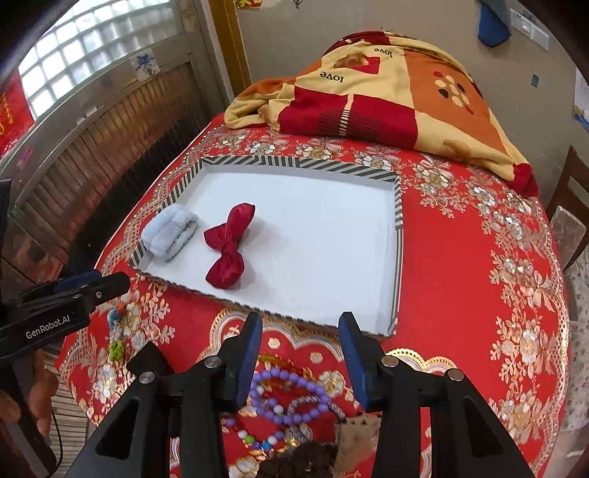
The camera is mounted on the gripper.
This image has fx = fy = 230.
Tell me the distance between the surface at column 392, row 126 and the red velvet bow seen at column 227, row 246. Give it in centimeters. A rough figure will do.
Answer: approximately 36cm
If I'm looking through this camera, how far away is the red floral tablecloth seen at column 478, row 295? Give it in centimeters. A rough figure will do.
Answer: approximately 22cm
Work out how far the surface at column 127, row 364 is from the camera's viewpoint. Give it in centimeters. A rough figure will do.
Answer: approximately 19cm
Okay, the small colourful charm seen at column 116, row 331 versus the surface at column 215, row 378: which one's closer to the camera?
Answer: the surface at column 215, row 378
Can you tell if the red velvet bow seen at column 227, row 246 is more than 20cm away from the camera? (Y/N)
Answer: Y
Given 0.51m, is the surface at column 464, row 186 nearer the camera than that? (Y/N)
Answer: Y
